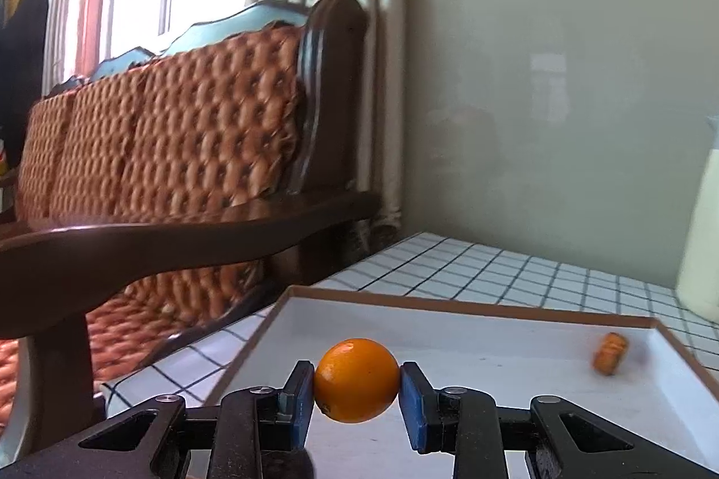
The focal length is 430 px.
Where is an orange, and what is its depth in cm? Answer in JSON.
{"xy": [356, 378], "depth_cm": 13.1}
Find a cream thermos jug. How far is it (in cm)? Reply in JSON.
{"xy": [706, 286], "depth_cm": 39.9}
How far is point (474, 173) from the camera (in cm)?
67.4
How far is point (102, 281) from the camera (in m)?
0.309
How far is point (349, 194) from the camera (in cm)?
62.7
